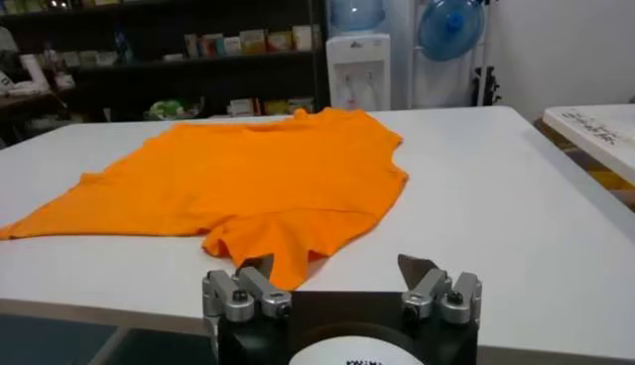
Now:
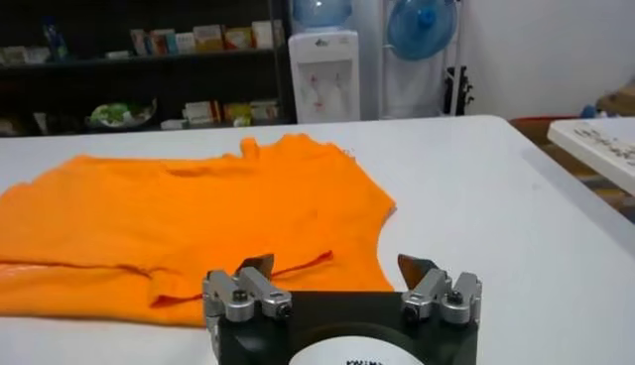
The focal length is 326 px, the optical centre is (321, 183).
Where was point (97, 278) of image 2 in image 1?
[211, 203]
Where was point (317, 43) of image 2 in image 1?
[353, 45]
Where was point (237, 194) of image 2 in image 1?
[297, 159]
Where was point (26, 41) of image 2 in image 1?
[97, 46]
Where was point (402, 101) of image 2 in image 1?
[430, 100]
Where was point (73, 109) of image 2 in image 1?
[132, 105]
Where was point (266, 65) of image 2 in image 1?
[304, 66]
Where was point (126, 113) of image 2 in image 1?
[179, 108]
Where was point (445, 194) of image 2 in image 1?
[455, 160]
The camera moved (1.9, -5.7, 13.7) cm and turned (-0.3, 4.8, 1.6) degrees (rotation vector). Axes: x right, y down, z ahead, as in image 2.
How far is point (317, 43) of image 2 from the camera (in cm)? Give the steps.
Match in image 1: (353, 45)
Lens distortion: small
Without the rotation = (353, 45) rotated by (0.3, -4.8, -1.6) degrees = (322, 43)
Disparity in x = 322 - 317 = 5 px, too small to triangulate
Depth: about 136.0 cm
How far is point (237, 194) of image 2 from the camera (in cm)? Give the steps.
Match in image 1: (297, 159)
Lens distortion: small
Without the rotation = (297, 159) rotated by (0.3, -4.8, -1.6) degrees = (269, 158)
Disparity in y = 158 - 194 = -36 px
Pixels from centre = 158 - 183 = -25 px
Depth = (focal length * move down - pixels from centre * move ahead) / disparity = (326 * (-5.7) - (-25) * 13.7) / (-36) = (-1858.2 - (-342.5)) / (-36) = -1515.7 / (-36) = 42.1 cm
